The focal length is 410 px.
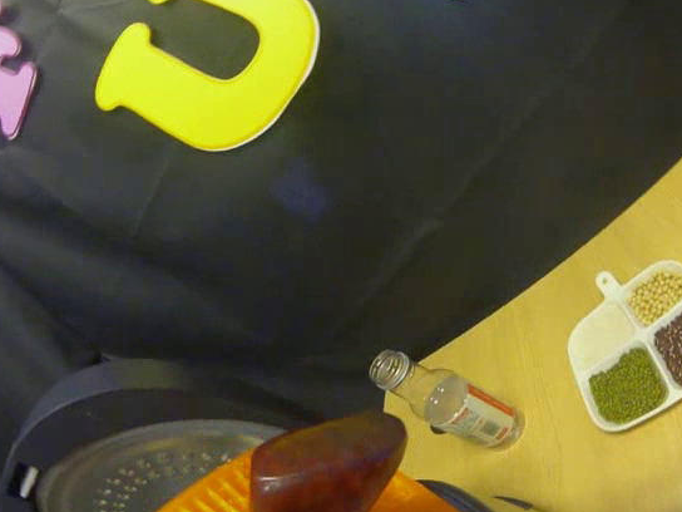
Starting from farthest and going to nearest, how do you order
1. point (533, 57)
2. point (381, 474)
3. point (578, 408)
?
point (533, 57)
point (578, 408)
point (381, 474)

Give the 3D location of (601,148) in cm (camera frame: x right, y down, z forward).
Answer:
(34.3, -16.3, 42.9)

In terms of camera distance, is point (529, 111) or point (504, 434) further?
point (529, 111)

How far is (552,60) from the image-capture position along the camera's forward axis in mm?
389

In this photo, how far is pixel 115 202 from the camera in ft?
1.77

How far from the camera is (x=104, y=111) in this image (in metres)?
0.48

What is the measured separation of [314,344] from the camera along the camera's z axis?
620 millimetres

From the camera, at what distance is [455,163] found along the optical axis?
0.47 metres

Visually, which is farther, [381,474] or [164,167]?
[164,167]

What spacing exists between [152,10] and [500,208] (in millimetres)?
565

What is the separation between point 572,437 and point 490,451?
0.11m

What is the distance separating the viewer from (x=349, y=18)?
403 mm

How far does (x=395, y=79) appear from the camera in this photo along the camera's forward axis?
43.5cm

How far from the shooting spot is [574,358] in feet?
1.22

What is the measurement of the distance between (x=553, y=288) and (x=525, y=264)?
57mm

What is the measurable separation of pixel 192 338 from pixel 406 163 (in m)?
0.46

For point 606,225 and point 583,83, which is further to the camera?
point 606,225

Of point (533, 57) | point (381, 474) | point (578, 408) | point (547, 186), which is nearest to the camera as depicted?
point (381, 474)

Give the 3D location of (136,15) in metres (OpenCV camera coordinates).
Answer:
(-0.277, -0.393, 0.414)

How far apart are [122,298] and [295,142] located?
419 mm

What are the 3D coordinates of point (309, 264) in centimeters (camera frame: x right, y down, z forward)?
(-4.5, 1.3, 55.9)

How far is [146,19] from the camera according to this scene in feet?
1.36

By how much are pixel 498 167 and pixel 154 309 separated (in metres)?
0.57
